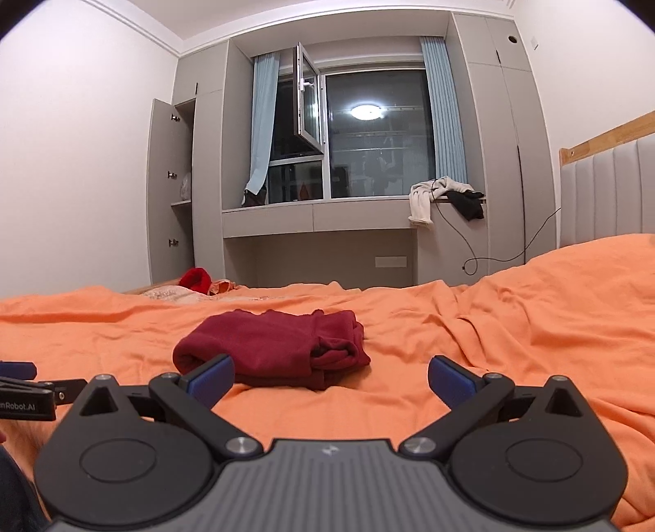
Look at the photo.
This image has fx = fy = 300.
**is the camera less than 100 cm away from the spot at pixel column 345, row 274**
No

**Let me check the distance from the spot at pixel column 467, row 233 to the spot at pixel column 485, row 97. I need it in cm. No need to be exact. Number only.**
99

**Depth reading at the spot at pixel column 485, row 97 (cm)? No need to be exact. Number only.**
159

